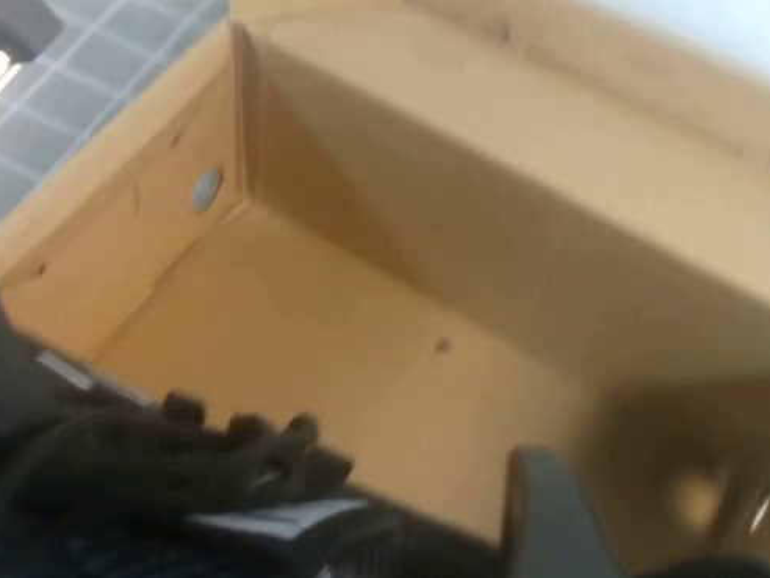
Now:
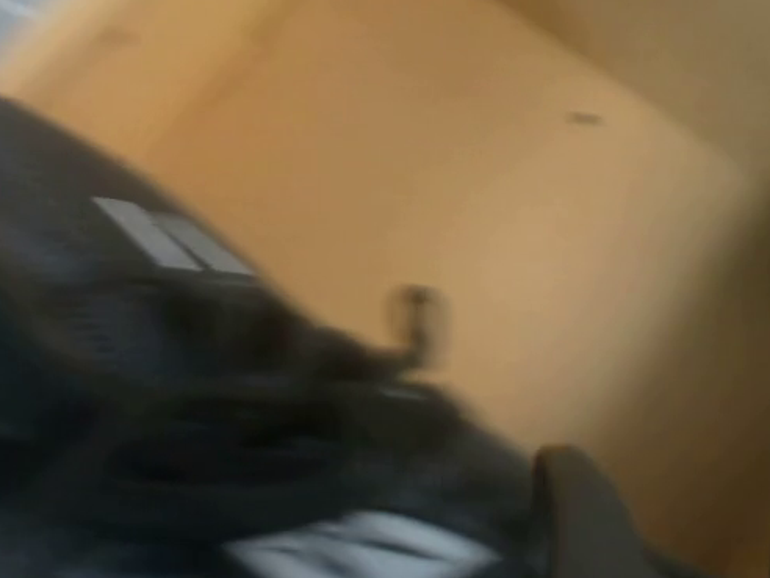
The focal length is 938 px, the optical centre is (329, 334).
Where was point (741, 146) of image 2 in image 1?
[573, 360]
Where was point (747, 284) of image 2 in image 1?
[597, 477]
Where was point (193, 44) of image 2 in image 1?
[107, 286]
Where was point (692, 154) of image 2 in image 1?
[536, 371]
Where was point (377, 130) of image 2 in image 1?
[269, 359]
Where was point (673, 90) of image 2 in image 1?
[512, 317]
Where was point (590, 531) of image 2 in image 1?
on the gripper
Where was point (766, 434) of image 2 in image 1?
out of view
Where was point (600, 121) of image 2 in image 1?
[457, 347]
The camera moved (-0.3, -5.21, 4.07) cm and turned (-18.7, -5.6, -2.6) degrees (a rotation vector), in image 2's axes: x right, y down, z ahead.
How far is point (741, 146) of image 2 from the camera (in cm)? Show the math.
Match in image 1: (573, 360)
Lens distortion: small
With the camera's turn undone = (573, 360) rotated by (18.7, 5.6, 2.6) degrees = (694, 55)
Disparity in y = 55 - 146 = -91 px
Pixels from centre = 55 - 334 = -279 px
Depth = (focal length × move down - pixels from centre × move ahead) / disparity = (938 × (-5.21) - (-279) × 4.07) / (-91) = (-4886.98 - (-1135.53)) / (-91) = -3751.45 / (-91) = 41.2 cm
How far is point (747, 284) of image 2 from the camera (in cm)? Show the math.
Match in image 1: (597, 477)
Lens distortion: small
With the camera's turn undone = (597, 477) rotated by (18.7, 5.6, 2.6) degrees = (701, 182)
Disparity in y = 182 - 284 = -102 px
Pixels from centre = 182 - 334 = -152 px
Depth = (focal length × move down - pixels from centre × move ahead) / disparity = (938 × (-5.21) - (-152) × 4.07) / (-102) = (-4886.98 - (-618.64)) / (-102) = -4268.34 / (-102) = 41.8 cm
